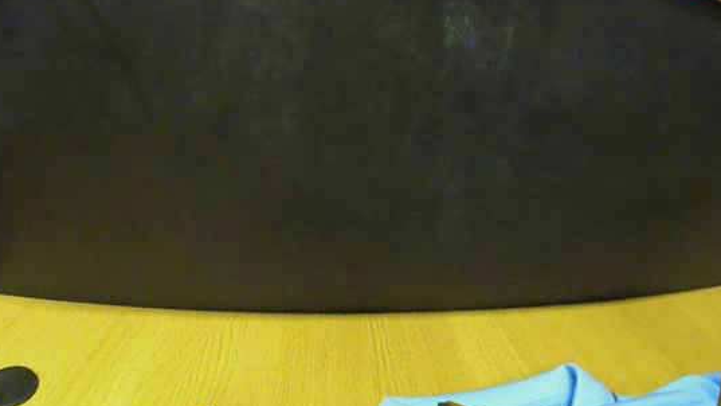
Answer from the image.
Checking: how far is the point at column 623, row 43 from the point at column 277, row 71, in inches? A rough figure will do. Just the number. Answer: 9
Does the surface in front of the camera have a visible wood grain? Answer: Yes, grain lines can be seen on it.
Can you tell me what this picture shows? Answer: A yellowish wooden surface with light blue fabric at its bottom edge and a round black shape in the lower left corner, in front of a large dark backdrop.
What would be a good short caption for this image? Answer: Blue fabric on a wooden table
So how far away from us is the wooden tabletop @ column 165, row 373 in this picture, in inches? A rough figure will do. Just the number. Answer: 10
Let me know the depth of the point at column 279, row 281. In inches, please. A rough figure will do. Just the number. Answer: 12
